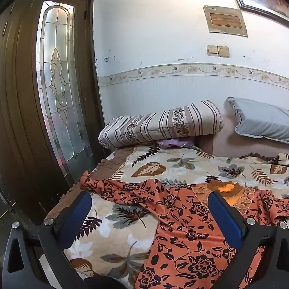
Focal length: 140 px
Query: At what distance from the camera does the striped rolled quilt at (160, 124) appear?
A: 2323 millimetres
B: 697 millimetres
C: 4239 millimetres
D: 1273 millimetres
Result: B
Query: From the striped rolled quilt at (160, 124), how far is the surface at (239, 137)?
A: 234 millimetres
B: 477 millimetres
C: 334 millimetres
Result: B
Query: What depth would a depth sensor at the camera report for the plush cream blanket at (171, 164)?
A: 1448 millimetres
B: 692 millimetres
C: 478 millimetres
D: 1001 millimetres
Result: B
